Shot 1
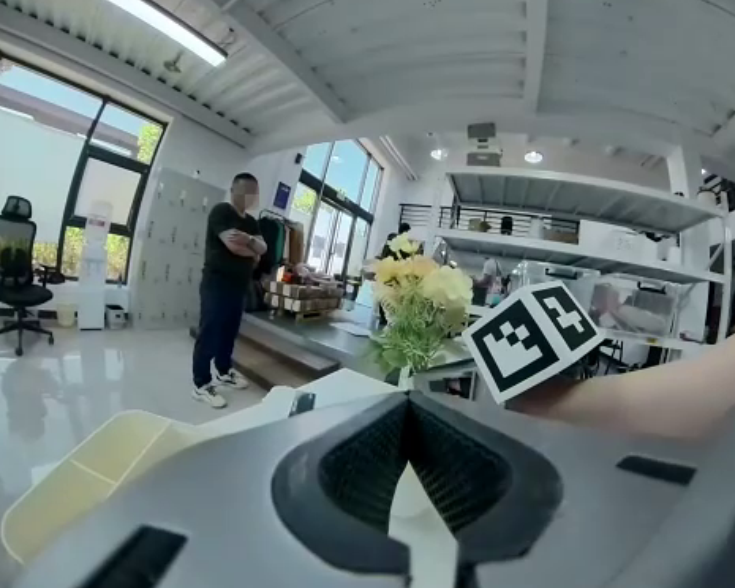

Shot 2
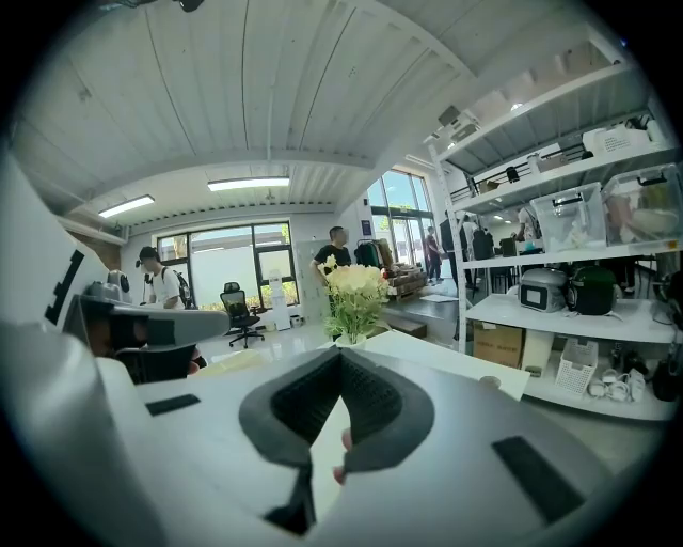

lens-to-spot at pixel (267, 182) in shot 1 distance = 3.68 m
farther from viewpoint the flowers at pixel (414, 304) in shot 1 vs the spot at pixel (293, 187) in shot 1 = the spot at pixel (293, 187) in shot 1
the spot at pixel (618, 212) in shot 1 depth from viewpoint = 1.05 m
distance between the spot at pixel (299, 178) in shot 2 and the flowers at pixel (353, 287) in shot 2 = 3.07 m
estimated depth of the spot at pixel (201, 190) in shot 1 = 2.49 m
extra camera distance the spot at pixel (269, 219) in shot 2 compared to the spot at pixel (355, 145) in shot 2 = 1.62 m
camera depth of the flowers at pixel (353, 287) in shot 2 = 0.29 m
